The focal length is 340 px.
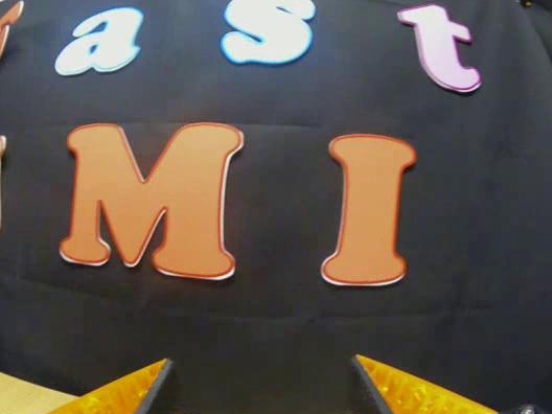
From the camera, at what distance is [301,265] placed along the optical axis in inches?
22.95

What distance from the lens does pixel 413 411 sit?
0.279 ft

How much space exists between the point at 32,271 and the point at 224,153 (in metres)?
0.502

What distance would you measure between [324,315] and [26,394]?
71.6cm

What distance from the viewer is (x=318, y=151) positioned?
1.954 ft

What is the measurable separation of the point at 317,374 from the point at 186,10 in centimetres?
90.8

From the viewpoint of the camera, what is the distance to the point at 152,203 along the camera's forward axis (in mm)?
577

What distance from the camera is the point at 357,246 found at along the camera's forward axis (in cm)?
58.4

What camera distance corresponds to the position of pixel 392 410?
0.088 m

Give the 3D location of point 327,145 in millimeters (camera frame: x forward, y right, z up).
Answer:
(597, 94, 125)

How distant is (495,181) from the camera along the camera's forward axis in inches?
23.74

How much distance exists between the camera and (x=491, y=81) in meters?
0.619

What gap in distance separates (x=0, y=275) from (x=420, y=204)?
3.043 feet

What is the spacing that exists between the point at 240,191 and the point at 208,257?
0.470 ft

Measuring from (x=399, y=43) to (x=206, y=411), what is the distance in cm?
97.2

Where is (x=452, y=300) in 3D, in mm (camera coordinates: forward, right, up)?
(588, 356, -208)

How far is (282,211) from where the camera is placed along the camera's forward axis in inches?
23.10

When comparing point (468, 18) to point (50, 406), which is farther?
point (468, 18)

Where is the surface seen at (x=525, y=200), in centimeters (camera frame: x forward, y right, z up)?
(60.4, 55.9, 2.2)
